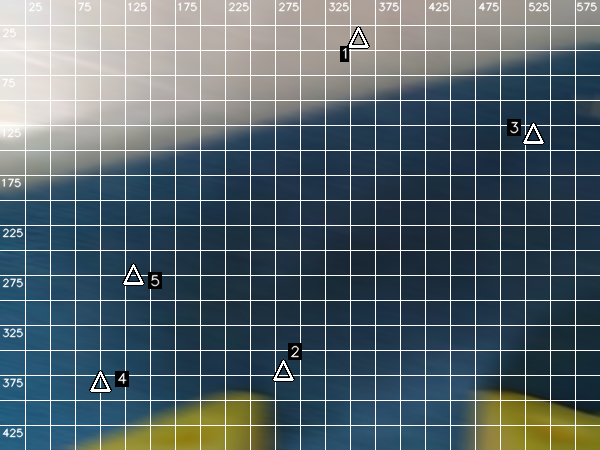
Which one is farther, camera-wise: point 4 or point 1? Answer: point 4
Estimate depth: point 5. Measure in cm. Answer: 9
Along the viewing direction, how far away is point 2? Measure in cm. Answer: 9
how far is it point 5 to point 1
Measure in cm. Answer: 4
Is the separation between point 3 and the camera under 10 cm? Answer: Yes
